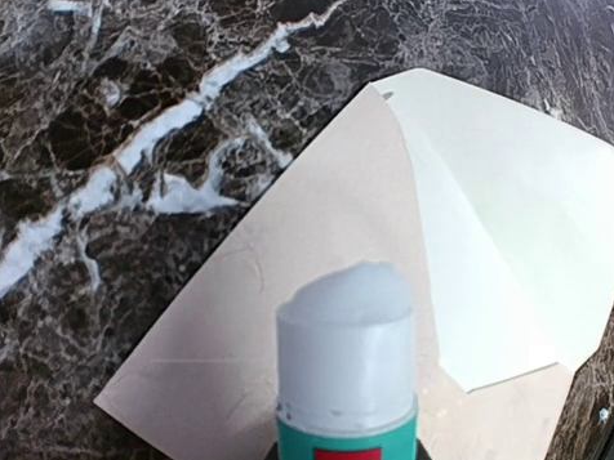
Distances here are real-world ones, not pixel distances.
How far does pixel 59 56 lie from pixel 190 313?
0.064m

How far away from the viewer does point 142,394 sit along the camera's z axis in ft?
0.276

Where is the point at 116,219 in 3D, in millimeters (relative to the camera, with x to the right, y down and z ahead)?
(-40, -2, 87)

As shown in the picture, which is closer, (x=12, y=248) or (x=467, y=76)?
(x=12, y=248)

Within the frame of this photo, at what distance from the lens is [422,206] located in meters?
0.131

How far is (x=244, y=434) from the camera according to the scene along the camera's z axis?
94 mm

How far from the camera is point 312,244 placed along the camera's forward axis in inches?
4.35

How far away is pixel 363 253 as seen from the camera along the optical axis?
11.7 centimetres

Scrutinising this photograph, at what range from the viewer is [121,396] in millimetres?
82

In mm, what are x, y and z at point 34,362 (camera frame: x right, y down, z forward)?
(-54, 26, 74)

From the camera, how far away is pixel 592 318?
0.617 feet

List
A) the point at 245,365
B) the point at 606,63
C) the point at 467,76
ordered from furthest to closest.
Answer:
the point at 606,63 > the point at 467,76 > the point at 245,365

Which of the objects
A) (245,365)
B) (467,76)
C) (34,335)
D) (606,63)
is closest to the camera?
(34,335)

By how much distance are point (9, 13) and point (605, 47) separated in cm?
38.2

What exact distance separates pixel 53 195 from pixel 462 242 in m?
0.118

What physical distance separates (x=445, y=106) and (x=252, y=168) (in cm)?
7.9

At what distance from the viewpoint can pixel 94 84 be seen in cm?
8.7

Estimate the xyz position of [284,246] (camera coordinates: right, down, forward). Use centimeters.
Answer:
(-0.5, 0.4, 10.6)

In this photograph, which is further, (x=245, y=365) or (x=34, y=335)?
(x=245, y=365)

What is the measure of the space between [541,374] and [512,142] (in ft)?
0.315

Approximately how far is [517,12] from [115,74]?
0.669 feet

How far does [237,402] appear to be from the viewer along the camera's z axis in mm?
94

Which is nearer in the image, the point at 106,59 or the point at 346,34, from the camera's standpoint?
the point at 106,59
